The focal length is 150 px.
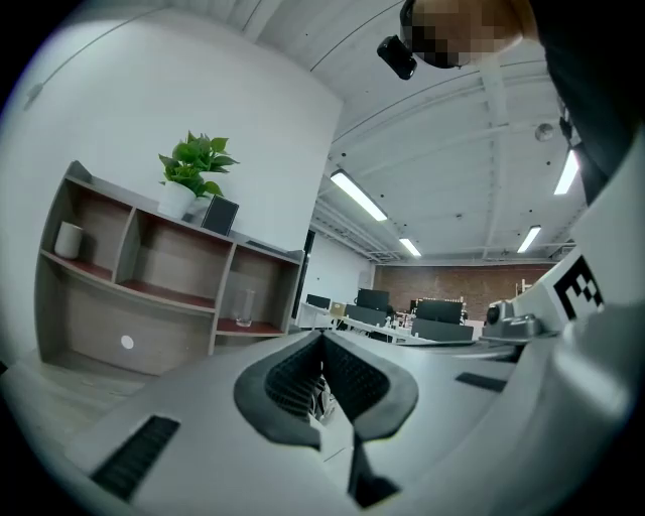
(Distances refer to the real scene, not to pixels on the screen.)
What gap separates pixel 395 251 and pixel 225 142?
4.94 metres

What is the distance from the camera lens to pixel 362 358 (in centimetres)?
6.9

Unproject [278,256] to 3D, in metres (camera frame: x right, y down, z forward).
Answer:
(-0.145, -0.003, 0.518)

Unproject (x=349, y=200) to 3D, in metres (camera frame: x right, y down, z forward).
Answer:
(0.528, -1.051, 2.647)

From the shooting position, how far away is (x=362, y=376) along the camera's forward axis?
66mm

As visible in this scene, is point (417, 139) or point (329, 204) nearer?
point (417, 139)

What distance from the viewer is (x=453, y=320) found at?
4.826 feet

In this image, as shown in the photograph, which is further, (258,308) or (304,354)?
(258,308)

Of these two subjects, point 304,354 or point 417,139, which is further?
point 417,139

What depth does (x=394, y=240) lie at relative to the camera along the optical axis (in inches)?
152.53

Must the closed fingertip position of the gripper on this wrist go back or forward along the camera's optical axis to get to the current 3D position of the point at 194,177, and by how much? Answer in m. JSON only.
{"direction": "forward", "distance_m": 0.225}

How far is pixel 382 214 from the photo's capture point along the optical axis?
2.17 m

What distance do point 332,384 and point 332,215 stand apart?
313.1cm

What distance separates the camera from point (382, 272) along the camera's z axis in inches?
207.66

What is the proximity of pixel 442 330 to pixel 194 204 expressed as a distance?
2536mm

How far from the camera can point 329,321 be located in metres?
4.04

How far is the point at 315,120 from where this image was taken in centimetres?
80.9

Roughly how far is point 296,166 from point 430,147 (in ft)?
5.46

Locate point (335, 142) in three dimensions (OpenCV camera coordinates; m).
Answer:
(0.180, -1.399, 1.584)

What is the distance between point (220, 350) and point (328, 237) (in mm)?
3896

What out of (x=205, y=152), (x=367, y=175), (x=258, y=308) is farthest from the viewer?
(x=367, y=175)

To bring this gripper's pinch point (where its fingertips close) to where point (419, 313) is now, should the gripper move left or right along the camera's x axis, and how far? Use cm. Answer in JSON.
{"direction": "right", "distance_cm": 139.5}

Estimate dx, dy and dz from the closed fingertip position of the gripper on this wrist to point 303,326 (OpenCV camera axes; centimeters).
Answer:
(-41.6, 165.7, 346.3)

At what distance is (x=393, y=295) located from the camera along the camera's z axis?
15.708 feet

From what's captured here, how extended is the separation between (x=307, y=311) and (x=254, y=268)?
3332 mm

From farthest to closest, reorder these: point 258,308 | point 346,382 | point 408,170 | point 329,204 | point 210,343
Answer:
point 329,204 > point 408,170 > point 258,308 > point 210,343 > point 346,382

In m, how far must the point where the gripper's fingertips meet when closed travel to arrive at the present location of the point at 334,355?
0.02
